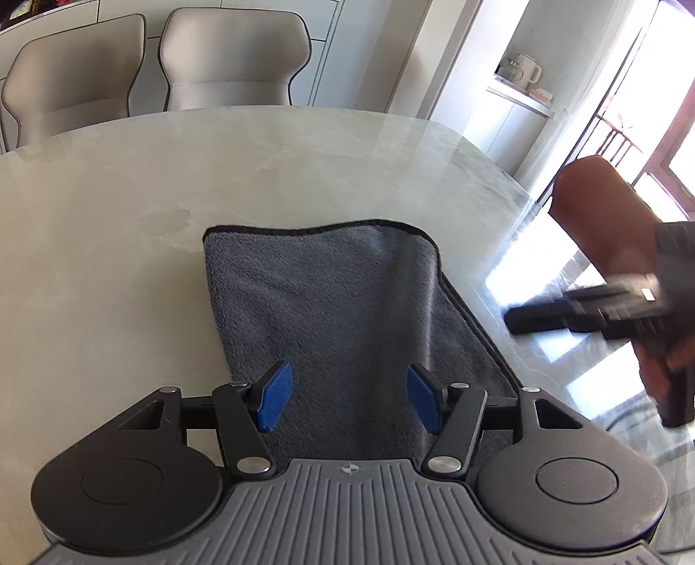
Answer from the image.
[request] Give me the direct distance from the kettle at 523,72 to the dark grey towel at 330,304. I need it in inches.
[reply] A straight line from the kettle at 523,72 to the dark grey towel at 330,304 would be 85.4 inches long.
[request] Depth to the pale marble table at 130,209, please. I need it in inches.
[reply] The distance from the camera to the pale marble table at 130,209 is 8.3 inches.
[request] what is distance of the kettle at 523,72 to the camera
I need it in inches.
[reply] The camera sees the kettle at 523,72 at a depth of 57.9 inches.
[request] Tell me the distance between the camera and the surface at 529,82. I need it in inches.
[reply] Seen from the camera, the surface at 529,82 lies at a depth of 60.7 inches.
